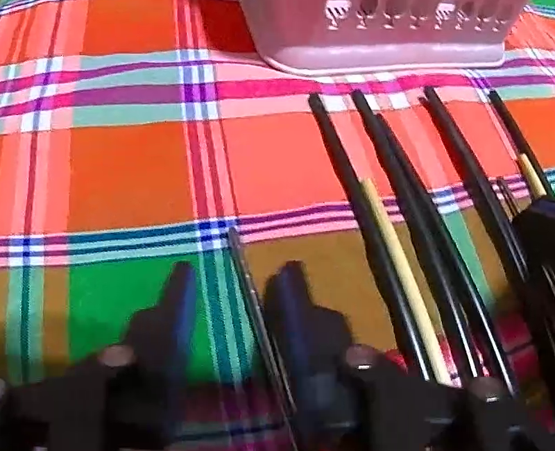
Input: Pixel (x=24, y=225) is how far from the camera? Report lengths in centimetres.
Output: Around 12 cm.
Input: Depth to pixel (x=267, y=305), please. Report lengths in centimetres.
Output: 12 cm.
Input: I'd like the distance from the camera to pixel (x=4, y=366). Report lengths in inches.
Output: Roughly 4 in.
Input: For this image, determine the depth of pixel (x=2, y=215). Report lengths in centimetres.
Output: Roughly 12 cm.
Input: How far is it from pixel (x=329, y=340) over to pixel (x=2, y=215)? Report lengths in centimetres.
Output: They're about 11 cm apart.
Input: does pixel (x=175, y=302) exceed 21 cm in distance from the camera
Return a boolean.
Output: False
